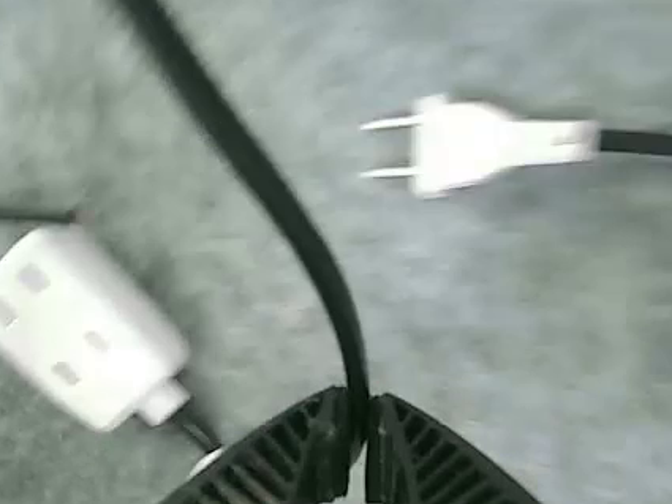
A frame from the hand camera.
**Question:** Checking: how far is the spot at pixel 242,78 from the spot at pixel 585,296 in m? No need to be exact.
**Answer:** 0.11 meters

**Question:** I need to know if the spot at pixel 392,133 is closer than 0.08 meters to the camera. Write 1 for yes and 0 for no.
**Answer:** 0

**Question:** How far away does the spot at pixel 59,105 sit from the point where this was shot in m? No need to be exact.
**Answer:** 0.21 meters

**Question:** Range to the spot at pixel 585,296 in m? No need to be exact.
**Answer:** 0.18 meters

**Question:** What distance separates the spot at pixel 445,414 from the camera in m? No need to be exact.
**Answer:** 0.19 meters

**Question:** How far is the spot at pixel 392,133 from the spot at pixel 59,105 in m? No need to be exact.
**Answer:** 0.10 meters

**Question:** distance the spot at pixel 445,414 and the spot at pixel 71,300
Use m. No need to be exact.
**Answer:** 0.10 meters

